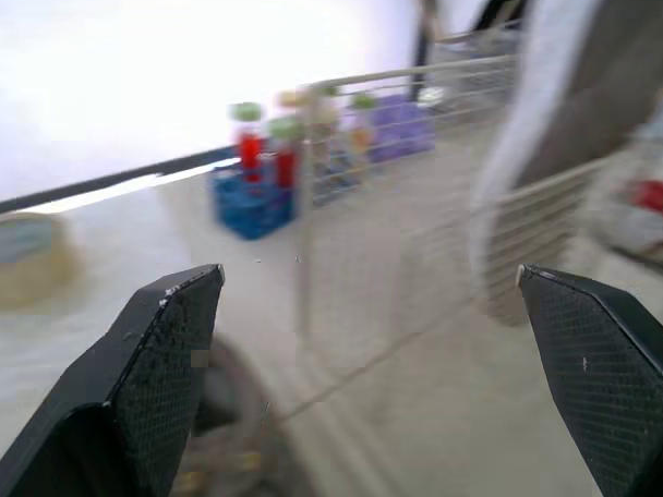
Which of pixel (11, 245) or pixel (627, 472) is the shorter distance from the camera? Pixel (627, 472)
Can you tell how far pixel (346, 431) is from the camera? Roughly 12.0 inches
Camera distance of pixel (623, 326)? Roughly 2.6 inches
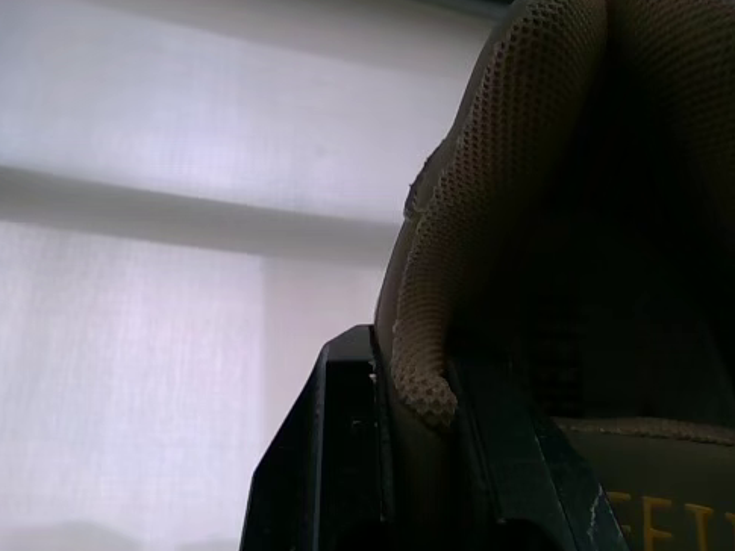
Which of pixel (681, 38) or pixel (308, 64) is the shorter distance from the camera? Pixel (681, 38)
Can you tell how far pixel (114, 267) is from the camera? Roughly 22.6 inches
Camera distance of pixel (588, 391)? Roughly 4.1 inches
